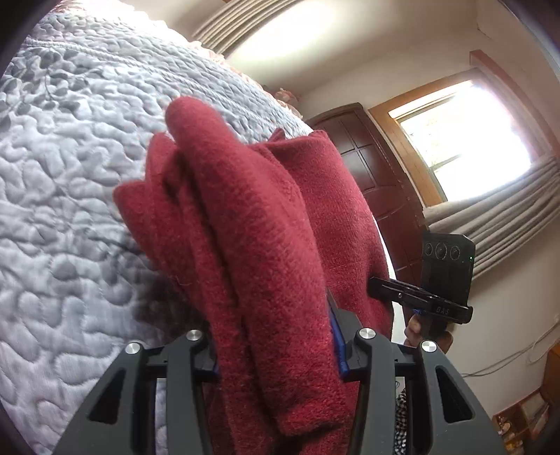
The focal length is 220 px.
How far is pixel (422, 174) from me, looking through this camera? about 121.8 cm
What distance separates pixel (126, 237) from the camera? about 13.1 cm
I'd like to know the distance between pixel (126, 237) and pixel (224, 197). about 11.1 cm
